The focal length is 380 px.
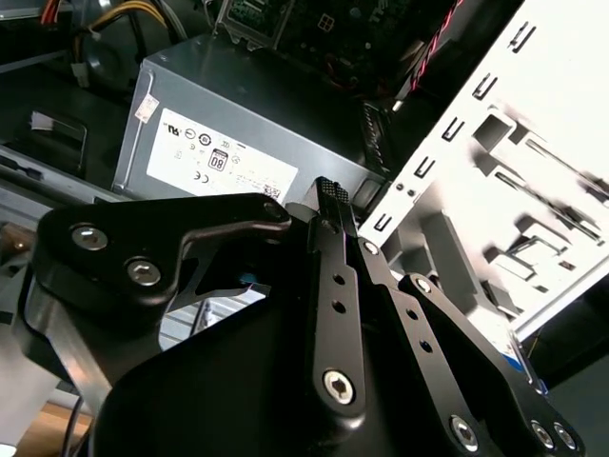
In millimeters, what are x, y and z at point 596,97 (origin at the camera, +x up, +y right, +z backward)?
(113, 255, -324)

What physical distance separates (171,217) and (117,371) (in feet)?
0.125

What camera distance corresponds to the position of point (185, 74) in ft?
0.620

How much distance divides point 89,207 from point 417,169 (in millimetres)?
150

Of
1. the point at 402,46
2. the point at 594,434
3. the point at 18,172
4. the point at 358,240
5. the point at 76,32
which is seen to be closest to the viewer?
the point at 358,240

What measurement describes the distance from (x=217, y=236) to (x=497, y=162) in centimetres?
31.8

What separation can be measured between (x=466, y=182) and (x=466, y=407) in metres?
0.335

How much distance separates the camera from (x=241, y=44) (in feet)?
0.921

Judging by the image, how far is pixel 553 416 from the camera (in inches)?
3.30

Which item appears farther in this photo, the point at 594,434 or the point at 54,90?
the point at 594,434

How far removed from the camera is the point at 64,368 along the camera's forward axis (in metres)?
0.078

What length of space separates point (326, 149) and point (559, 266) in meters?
0.371

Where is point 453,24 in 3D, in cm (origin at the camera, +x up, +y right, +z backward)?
(8.8, 6.5, -16.2)

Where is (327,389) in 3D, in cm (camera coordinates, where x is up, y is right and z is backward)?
(-2.7, 0.4, -6.3)

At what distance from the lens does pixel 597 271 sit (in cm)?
42.8

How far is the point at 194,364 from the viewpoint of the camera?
0.215ft

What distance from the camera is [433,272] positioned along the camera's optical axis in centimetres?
38.6

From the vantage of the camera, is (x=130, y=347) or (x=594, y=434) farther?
(x=594, y=434)

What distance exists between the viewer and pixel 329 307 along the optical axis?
0.083 metres

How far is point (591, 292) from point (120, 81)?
167.5cm

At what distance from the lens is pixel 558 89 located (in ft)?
1.058

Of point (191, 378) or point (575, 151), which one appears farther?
point (575, 151)

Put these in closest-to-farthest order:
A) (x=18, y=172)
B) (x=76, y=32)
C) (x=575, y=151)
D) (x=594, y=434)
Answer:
1. (x=18, y=172)
2. (x=76, y=32)
3. (x=575, y=151)
4. (x=594, y=434)
